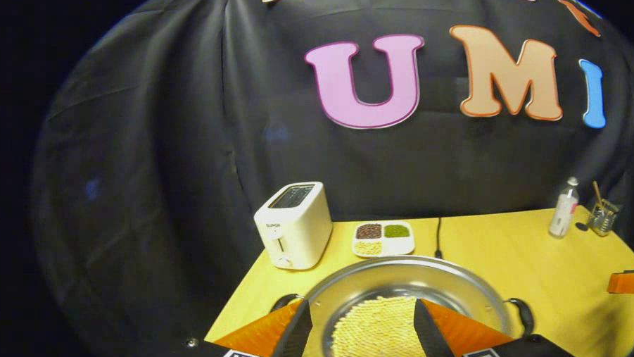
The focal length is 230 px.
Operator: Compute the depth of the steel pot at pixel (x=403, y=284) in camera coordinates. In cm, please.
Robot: 29.4
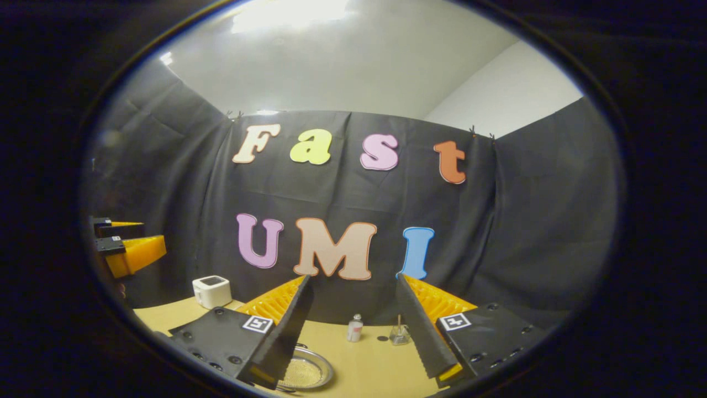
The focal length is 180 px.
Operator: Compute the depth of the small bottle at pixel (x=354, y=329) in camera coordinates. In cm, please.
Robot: 55.4
